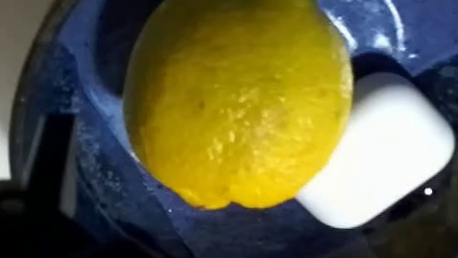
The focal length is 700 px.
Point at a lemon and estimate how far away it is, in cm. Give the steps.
Pixel: (241, 81)
Endpoints: (124, 91), (351, 87)
Size in the image = √((351 − 124)² + (91 − 87)²) = 227 px
Real size ≈ 6.8 cm
Distance = focal length × real size ÷ size in the image = 700 × 6.8 ÷ 227 = 21.0 cm
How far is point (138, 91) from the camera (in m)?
0.214
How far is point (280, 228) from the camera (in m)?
0.291
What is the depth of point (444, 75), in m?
0.254
